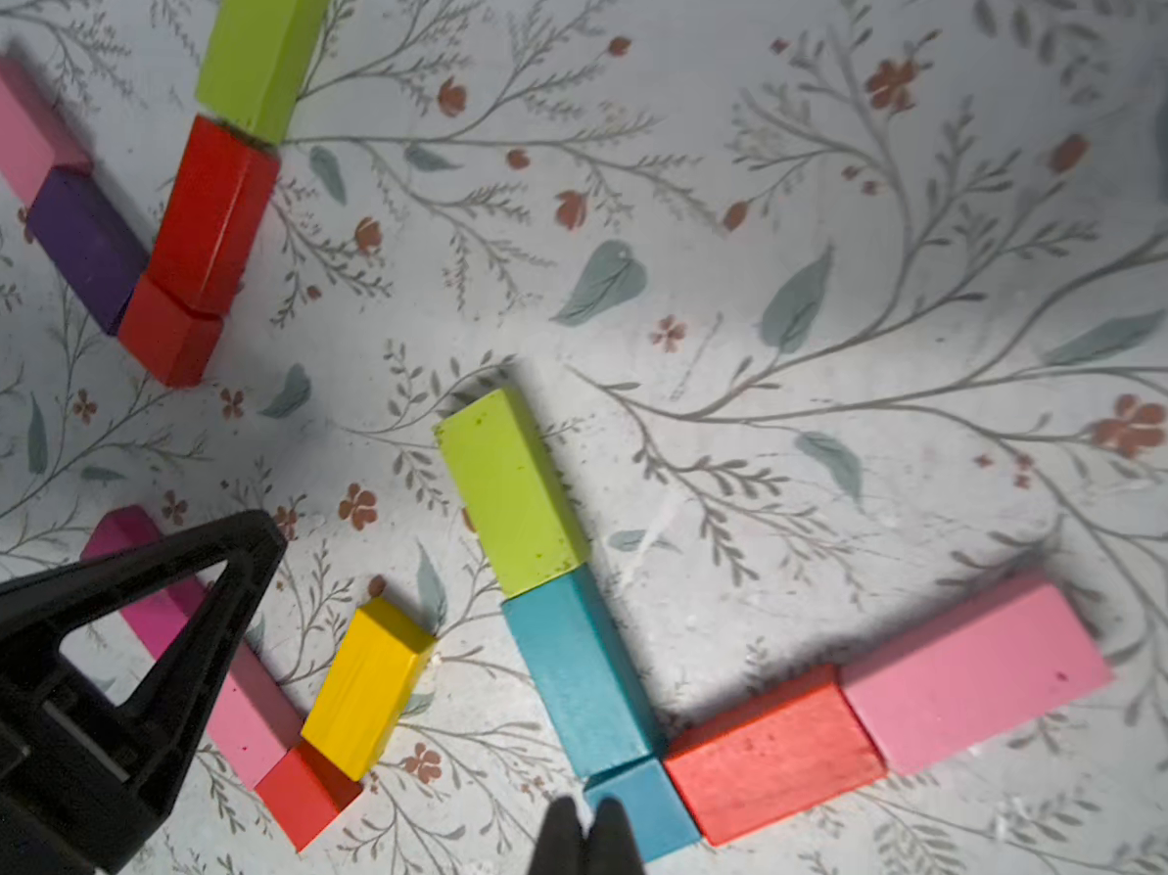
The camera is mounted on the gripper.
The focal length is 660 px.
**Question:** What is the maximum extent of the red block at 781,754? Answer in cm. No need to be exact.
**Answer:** 6

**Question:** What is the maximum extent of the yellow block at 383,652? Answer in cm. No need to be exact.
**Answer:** 6

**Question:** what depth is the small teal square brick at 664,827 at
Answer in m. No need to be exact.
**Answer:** 0.21

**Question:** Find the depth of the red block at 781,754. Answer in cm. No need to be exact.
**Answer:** 20

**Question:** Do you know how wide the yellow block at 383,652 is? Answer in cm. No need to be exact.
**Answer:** 3

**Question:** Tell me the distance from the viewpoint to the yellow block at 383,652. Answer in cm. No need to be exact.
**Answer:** 24

